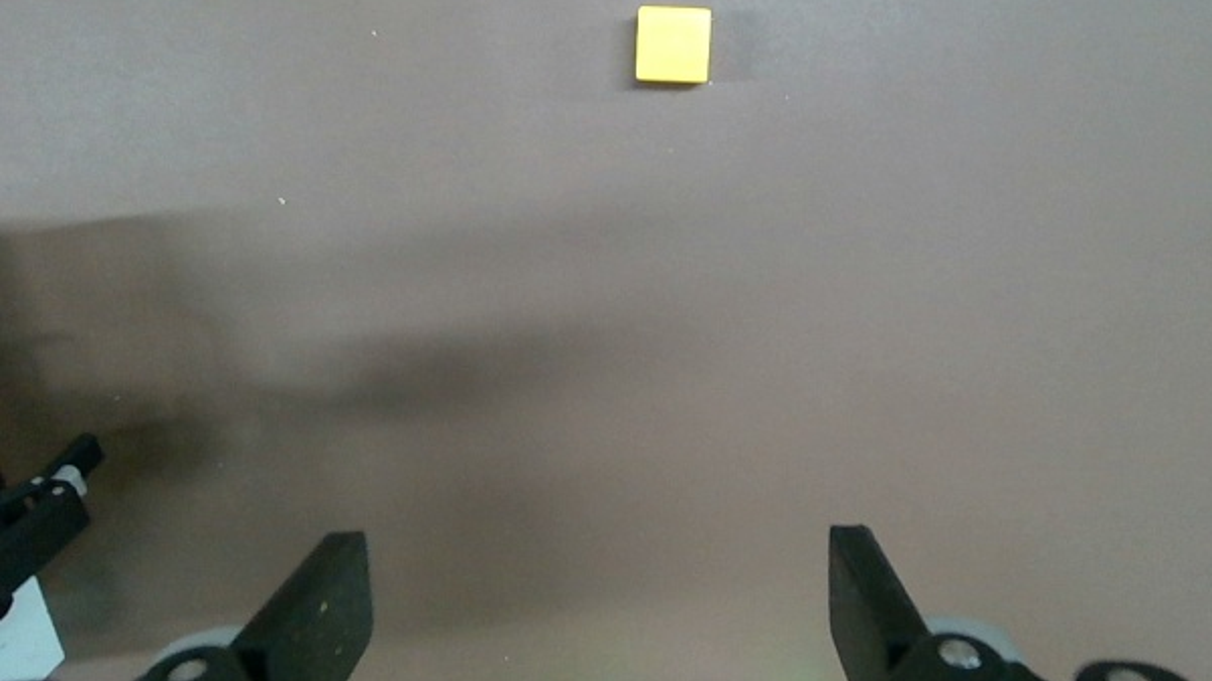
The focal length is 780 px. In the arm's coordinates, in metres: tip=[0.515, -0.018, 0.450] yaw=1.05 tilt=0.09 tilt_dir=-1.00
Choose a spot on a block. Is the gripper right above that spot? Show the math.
Block: pixel (673, 45)
Going straight down, the gripper lands at: (656, 217)
Gap right in the image ≈ 0.015 m
Gap up in the image ≈ 0.127 m
Image right, in the arm's axes = (cos(yaw), sin(yaw)) = (cos(1.05), sin(1.05)) = (0.498, 0.867)
Image up, in the arm's axes = (-sin(yaw), cos(yaw)) = (-0.867, 0.498)
Move = gap right × image right + gap up × image up = 0.015 × (0.498, 0.867) + 0.127 × (-0.867, 0.498) = (-0.103, 0.076) m
Goal = tip + move = (0.515, -0.018) + (-0.103, 0.076) = (0.412, 0.058) m
Length of the move = √((-0.103)² + 0.076²) = 0.128 m
Lined up (within 0.02 m)? 0.128 ≥ 0.02, so no
